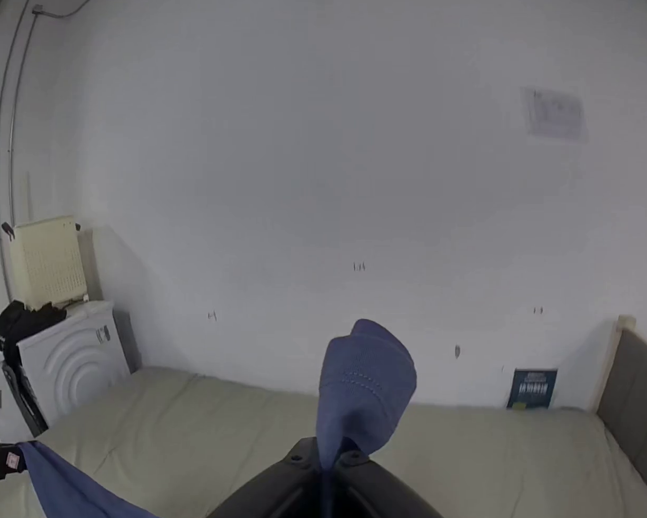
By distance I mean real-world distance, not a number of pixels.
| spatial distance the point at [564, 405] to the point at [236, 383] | 133.6 cm |
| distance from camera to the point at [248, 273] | 112.2 cm |
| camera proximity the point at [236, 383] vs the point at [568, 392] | The point at [568, 392] |
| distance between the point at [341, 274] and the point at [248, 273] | 36.4 cm |
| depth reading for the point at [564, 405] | 79.0 cm |
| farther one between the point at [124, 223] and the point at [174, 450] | The point at [124, 223] |
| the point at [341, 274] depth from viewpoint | 101.0 cm |
